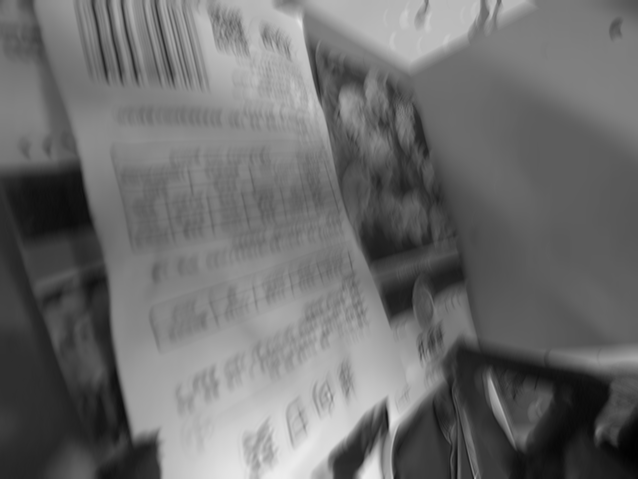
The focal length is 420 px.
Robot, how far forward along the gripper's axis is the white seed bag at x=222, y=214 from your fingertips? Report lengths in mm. 62 mm
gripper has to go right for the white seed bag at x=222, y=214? no
